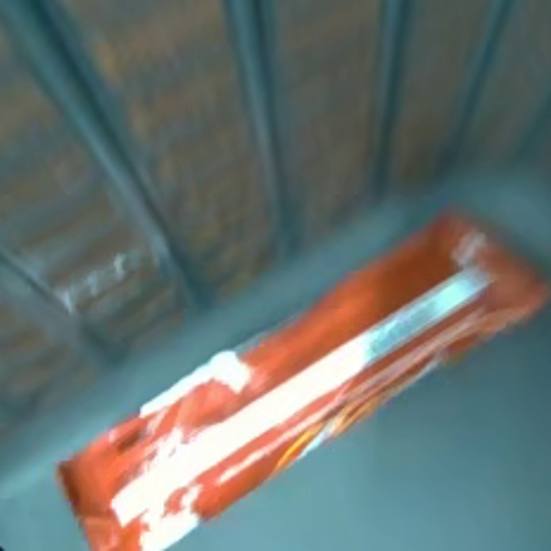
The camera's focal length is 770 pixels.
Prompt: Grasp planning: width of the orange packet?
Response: 4.2 cm

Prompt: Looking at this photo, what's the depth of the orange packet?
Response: 26.4 cm

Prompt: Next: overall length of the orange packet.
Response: 18.1 cm

